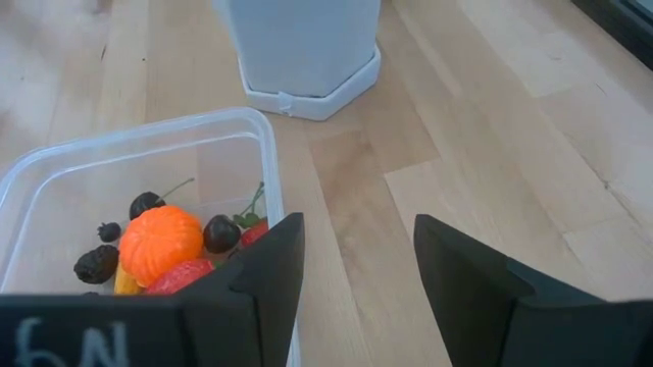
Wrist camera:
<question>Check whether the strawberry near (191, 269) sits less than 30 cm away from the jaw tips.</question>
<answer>yes</answer>
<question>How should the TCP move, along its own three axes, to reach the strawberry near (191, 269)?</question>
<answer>left: 8.4 cm, down: 5.3 cm, forward: 5.9 cm</answer>
